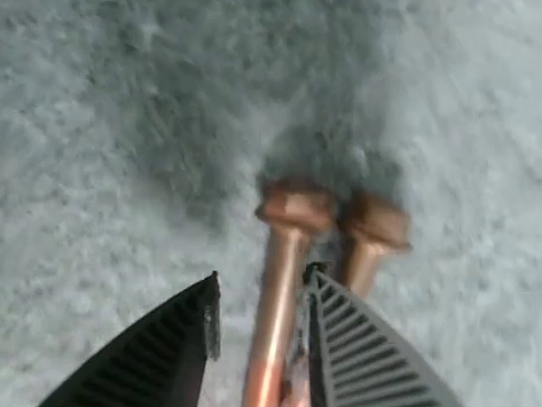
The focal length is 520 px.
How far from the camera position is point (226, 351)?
0.14 meters

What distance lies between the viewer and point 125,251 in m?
0.13

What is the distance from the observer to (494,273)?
0.489 ft

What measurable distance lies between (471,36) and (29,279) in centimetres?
12.4

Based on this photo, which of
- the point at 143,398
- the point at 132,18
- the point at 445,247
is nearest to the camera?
the point at 143,398

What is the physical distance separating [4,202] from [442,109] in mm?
110

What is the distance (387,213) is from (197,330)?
5.3 cm

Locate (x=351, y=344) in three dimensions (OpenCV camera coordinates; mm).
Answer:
(15, 27, 98)

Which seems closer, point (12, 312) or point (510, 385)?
point (12, 312)

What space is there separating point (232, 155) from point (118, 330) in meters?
0.05

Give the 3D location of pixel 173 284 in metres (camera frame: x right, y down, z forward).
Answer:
(-0.025, 0.021, 0.131)

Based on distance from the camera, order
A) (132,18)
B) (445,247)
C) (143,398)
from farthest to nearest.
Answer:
(445,247)
(132,18)
(143,398)

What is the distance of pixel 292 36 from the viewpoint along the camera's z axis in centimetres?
12.3

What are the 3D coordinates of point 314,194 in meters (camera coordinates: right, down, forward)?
(0.010, -0.002, 0.123)

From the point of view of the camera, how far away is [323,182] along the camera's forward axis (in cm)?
13.3

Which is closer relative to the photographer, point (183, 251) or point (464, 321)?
point (183, 251)

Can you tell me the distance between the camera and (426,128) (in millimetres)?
135

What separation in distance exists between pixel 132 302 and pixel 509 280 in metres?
0.10

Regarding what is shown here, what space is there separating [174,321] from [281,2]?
7.6 cm

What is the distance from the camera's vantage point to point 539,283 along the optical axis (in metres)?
0.15

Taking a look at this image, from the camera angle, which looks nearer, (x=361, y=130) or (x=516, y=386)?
(x=361, y=130)

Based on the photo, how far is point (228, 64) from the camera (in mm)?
122

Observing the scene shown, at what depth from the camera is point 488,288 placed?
15.0 cm
